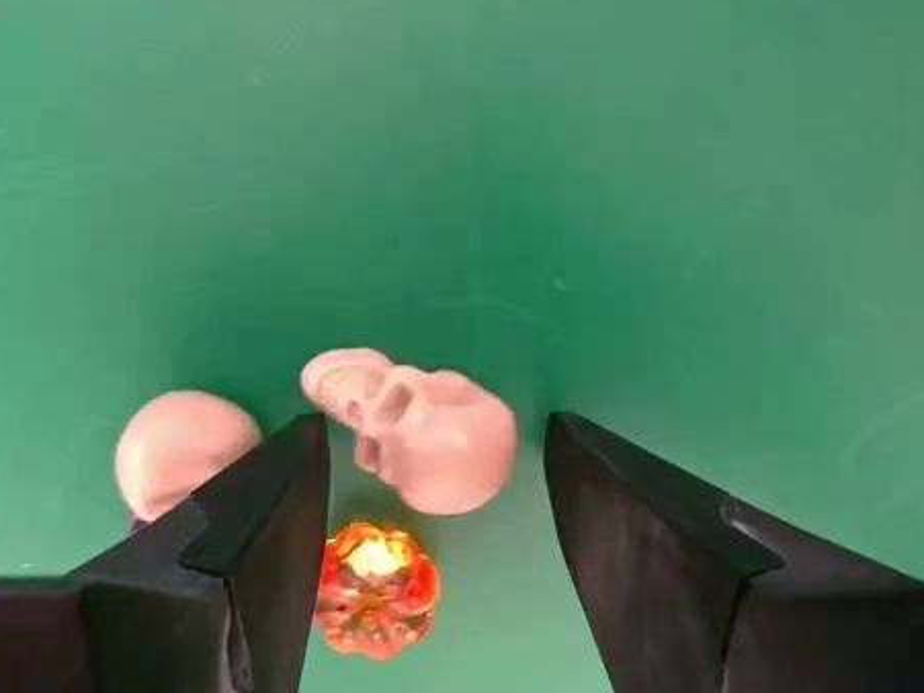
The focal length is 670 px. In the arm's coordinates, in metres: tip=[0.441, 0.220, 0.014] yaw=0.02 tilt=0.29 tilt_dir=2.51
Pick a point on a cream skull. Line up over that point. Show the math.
Cream skull: at (418, 433)
Going straight down, the gripper lands at: (436, 446)
Offset right in the image ≈ -0.001 m
Offset up in the image ≈ 0.006 m
Image right, in the arm's axes = (cos(yaw), sin(yaw)) = (cos(0.02), sin(0.02)) = (1.000, 0.020)
Image up, in the arm's axes = (-sin(yaw), cos(yaw)) = (-0.020, 1.000)
Move = offset right · image right + offset up · image up = -0.001 · (1.000, 0.020) + 0.006 · (-0.020, 1.000) = (-0.001, 0.006) m
New position = tip + move = (0.441, 0.220) + (-0.001, 0.006) = (0.440, 0.226) m
Distance to move = √((-0.001)² + 0.006²) = 0.006 m
Already lined up (within 0.02 m)? 0.006 < 0.02, so yes
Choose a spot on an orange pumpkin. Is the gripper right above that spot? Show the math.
Orange pumpkin: at (378, 585)
Going straight down, the gripper lands at: (436, 446)
Offset right in the image ≈ -0.008 m
Offset up in the image ≈ -0.022 m
Image right, in the arm's axes = (cos(yaw), sin(yaw)) = (cos(0.02), sin(0.02)) = (1.000, 0.020)
Image up, in the arm's axes = (-sin(yaw), cos(yaw)) = (-0.020, 1.000)
Move = offset right · image right + offset up · image up = -0.008 · (1.000, 0.020) + (-0.022) · (-0.020, 1.000) = (-0.008, -0.022) m
New position = tip + move = (0.441, 0.220) + (-0.008, -0.022) = (0.433, 0.198) m
Distance to move = √((-0.008)² + (-0.022)²) = 0.023 m
Lined up (within 0.02 m)? 0.023 ≥ 0.02, so no
